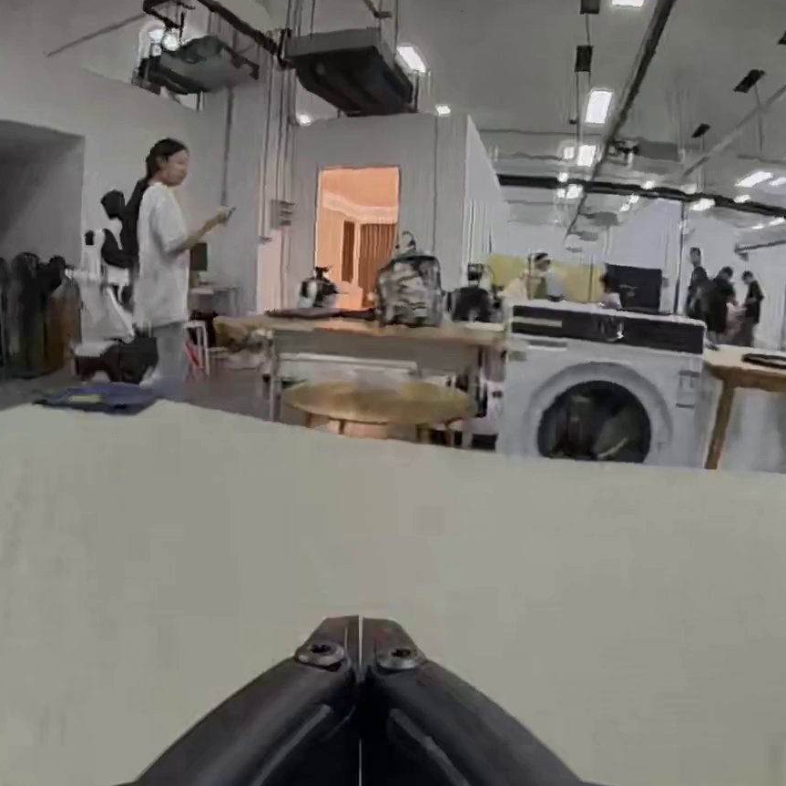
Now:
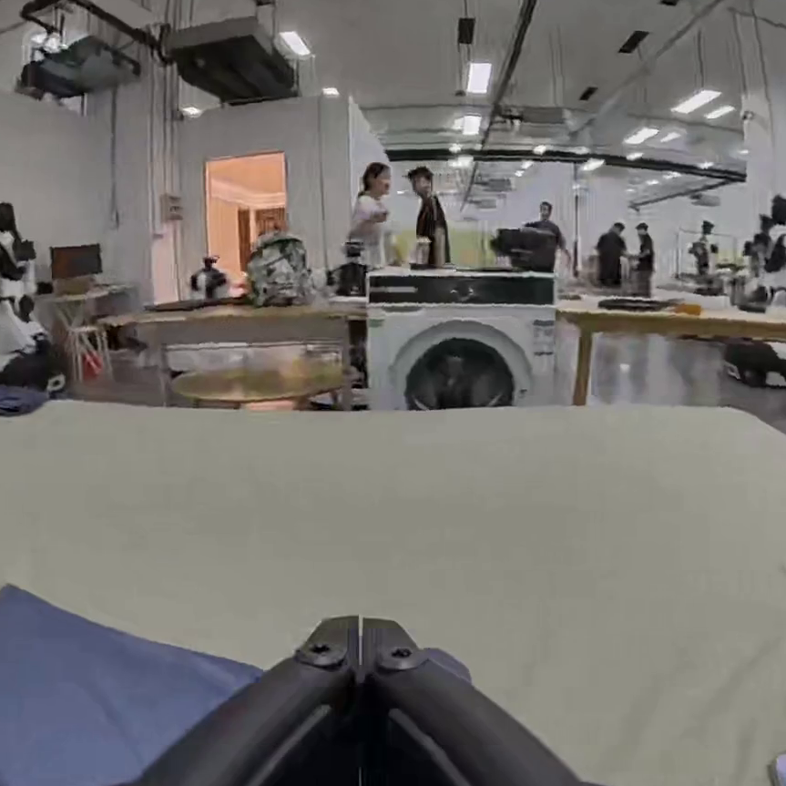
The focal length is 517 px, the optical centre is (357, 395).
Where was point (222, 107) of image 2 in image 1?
[339, 117]
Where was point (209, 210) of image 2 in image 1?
[319, 219]
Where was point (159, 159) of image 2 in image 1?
[272, 164]
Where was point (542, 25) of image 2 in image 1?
[664, 57]
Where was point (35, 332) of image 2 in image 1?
[136, 322]
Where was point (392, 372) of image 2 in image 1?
[528, 408]
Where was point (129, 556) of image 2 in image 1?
[277, 621]
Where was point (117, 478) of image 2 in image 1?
[247, 509]
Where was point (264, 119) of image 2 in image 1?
[379, 132]
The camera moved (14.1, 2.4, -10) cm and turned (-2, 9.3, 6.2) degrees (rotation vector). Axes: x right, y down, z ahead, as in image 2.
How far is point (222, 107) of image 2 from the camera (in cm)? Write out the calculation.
Match in image 1: (339, 117)
Lens distortion: too large to triangulate
Estimated depth ≈ 608.5 cm
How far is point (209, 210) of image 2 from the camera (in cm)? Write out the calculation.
Match in image 1: (319, 219)
Lens distortion: too large to triangulate
Estimated depth ≈ 645.4 cm
